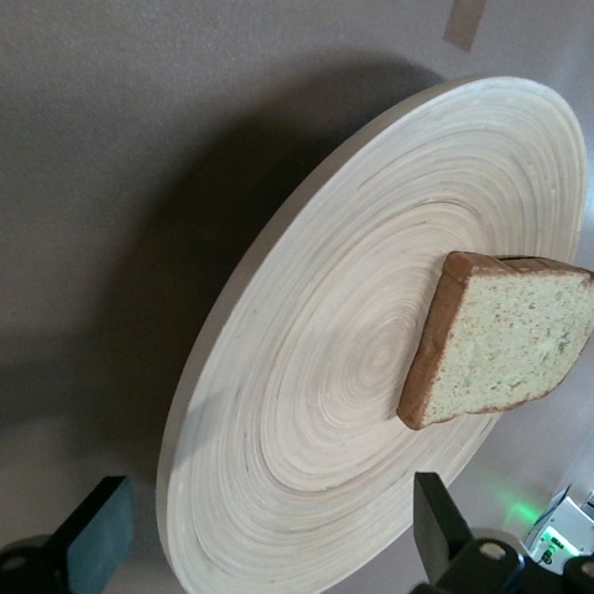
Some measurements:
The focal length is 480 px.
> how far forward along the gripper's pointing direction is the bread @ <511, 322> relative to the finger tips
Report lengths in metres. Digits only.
0.135
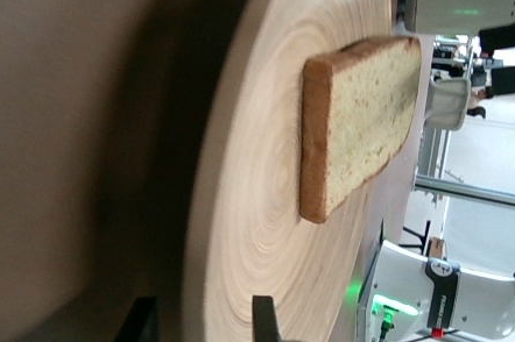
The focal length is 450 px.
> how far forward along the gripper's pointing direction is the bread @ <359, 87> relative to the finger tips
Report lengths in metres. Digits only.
0.140
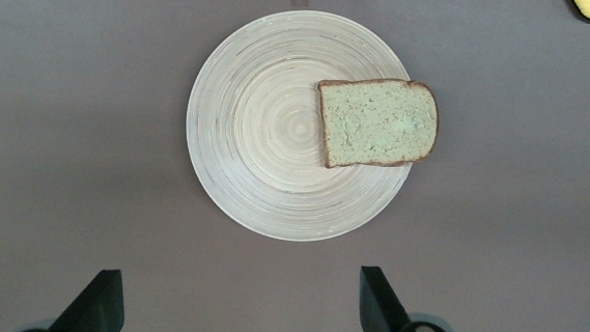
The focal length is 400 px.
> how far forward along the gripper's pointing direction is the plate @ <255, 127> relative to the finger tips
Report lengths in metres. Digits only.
0.386
